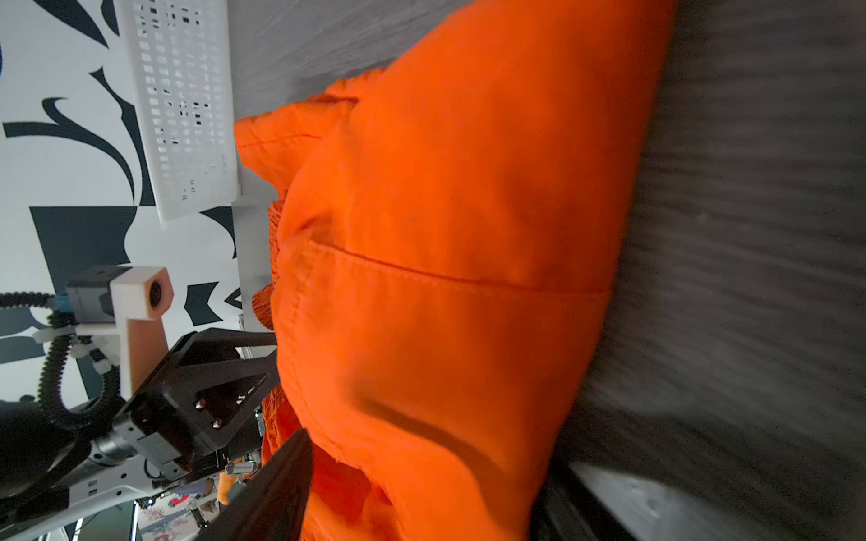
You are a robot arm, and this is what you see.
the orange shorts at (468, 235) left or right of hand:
right
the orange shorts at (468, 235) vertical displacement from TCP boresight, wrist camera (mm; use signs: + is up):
+66
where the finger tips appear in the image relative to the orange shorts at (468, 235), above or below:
below
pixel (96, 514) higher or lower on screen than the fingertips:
lower
